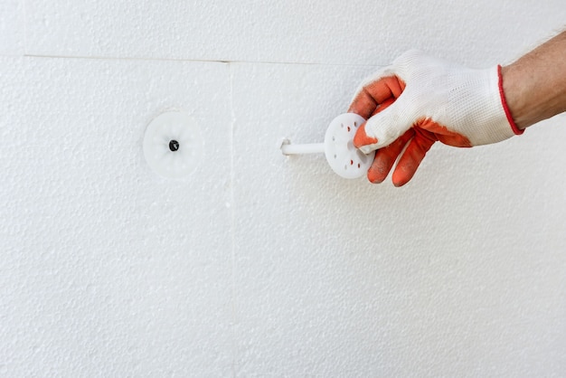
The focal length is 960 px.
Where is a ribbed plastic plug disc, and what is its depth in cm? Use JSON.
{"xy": [173, 145], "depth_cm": 87.1}
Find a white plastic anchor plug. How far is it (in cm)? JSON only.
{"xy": [338, 147], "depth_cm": 88.3}
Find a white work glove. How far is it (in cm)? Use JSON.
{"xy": [428, 112], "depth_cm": 86.5}
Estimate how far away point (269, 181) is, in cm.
91.1
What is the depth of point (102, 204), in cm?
83.6
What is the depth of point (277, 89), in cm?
90.9
